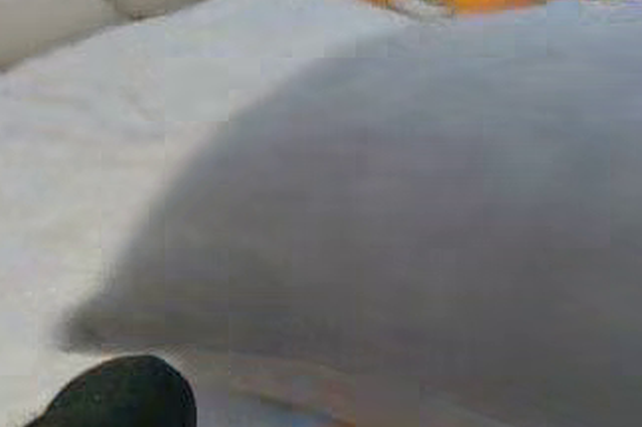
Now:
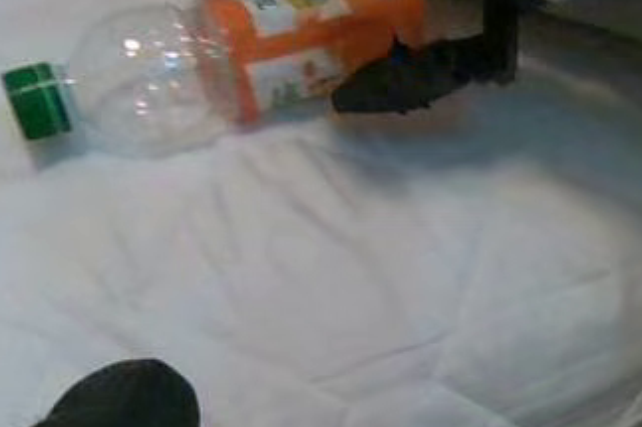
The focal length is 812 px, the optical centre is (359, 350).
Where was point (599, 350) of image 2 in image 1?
out of view
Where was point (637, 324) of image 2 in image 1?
out of view
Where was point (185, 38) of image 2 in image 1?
out of view
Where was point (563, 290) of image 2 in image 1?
out of view
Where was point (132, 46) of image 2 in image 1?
out of view
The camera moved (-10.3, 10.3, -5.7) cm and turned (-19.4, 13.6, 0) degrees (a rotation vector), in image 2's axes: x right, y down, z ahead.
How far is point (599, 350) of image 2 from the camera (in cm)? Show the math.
Same point in image 1: out of view, so can't triangulate
Depth by eye: about 34.8 cm
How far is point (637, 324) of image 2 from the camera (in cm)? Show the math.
Same point in image 1: out of view, so can't triangulate
Depth by eye: about 35.3 cm
